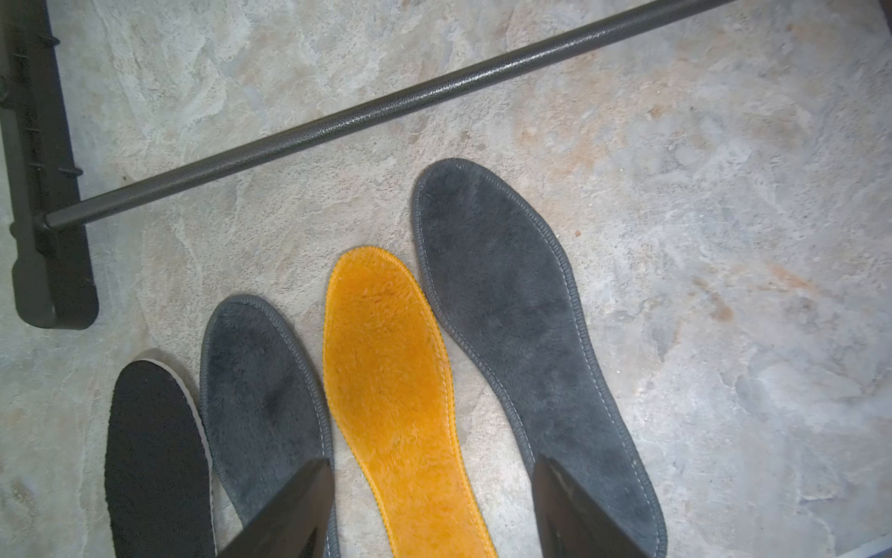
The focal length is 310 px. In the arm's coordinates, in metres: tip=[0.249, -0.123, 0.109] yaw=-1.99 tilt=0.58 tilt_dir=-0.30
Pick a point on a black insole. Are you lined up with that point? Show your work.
Black insole: at (155, 459)
Where the gripper would land: (447, 398)
Error right in the image ≈ -0.189 m
Error up in the image ≈ -0.037 m
Image right, in the arm's axes = (cos(yaw), sin(yaw)) = (cos(-1.99), sin(-1.99)) = (-0.407, -0.913)
Image up, in the arm's axes = (-sin(yaw), cos(yaw)) = (0.913, -0.407)
Move = error right * image right + error up * image up = -0.189 * (-0.407, -0.913) + (-0.037) * (0.913, -0.407) = (0.043, 0.188) m
Target = tip + move = (0.249, -0.123) + (0.043, 0.188) = (0.292, 0.065) m
Distance to move = sqrt(0.043^2 + 0.188^2) = 0.193 m
Lined up (within 0.02 m)? 0.193 >= 0.02, so no
